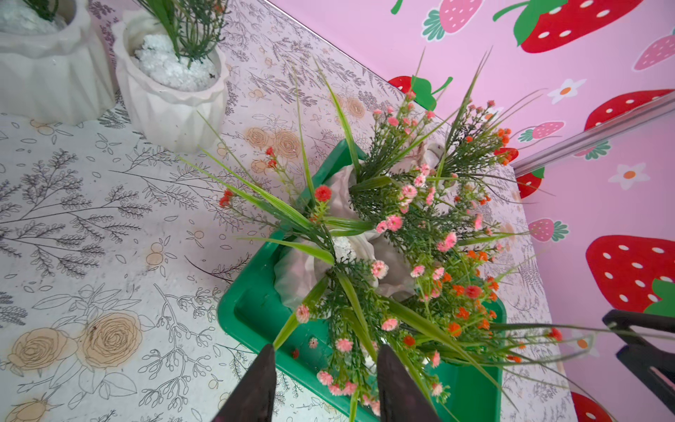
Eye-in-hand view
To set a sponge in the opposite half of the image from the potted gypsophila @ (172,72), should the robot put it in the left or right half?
right

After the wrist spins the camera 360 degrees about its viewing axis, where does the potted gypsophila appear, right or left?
left

